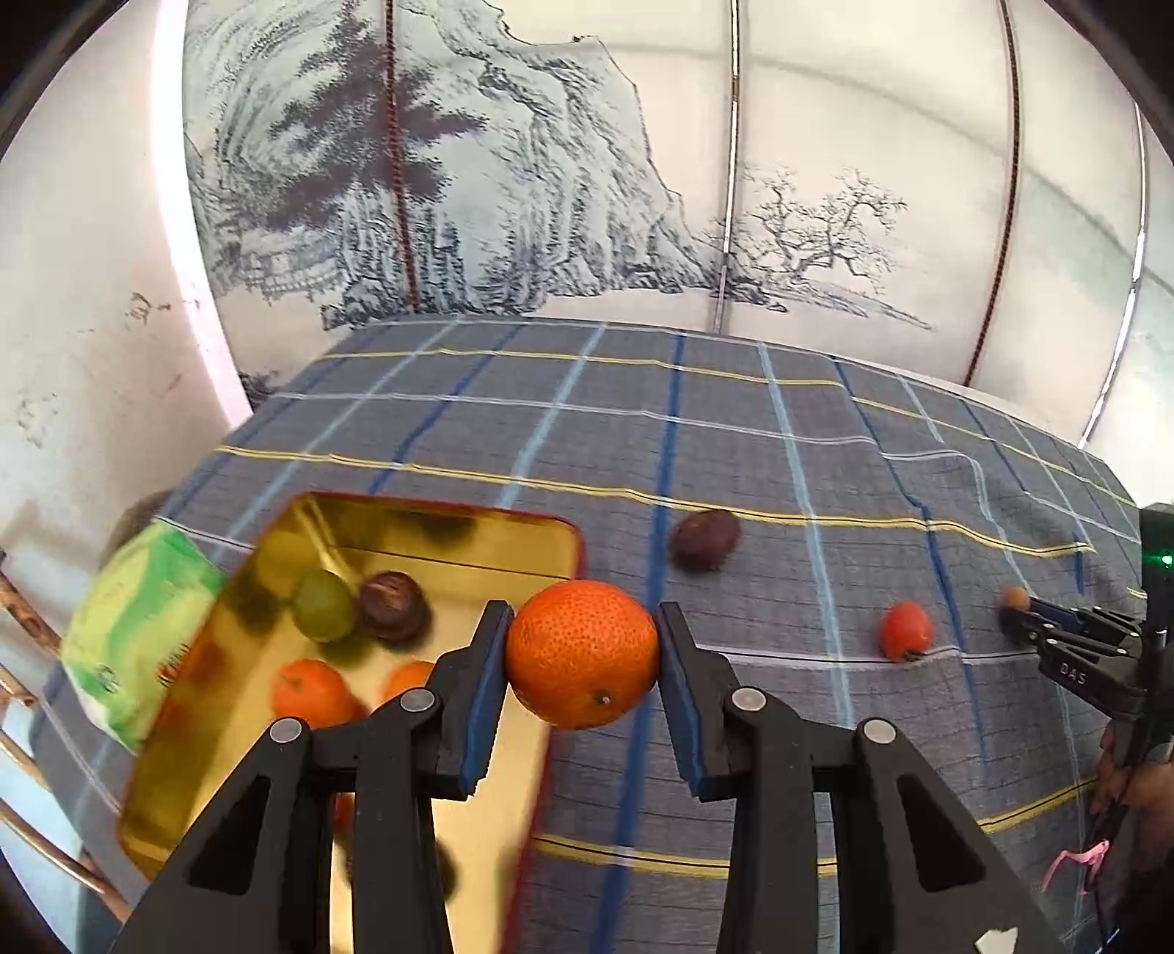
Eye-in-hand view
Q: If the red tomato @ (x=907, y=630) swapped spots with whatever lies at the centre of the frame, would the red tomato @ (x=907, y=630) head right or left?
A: left
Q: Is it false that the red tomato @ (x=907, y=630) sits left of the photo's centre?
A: yes
